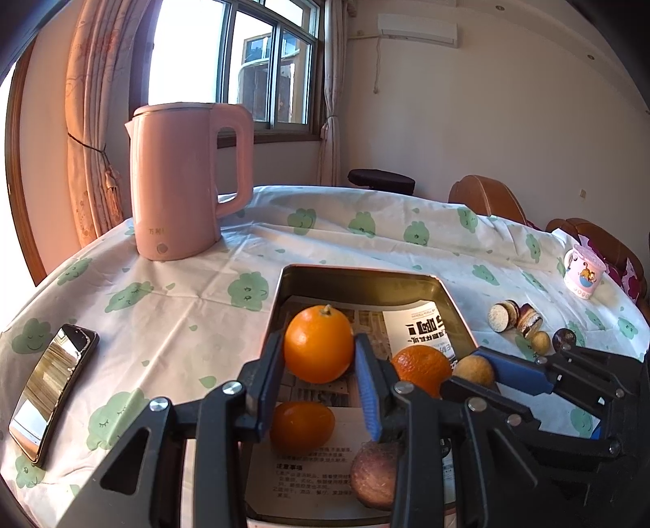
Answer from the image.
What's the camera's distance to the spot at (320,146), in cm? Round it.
About 210 cm from the camera.
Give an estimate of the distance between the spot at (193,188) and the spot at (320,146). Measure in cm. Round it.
214 cm or so.
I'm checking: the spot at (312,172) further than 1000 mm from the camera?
Yep.
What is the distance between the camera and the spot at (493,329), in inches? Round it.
Approximately 9 in.
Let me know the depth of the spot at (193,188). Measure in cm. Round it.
Somewhere near 28 cm.
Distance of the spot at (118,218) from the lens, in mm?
That's 628 mm.
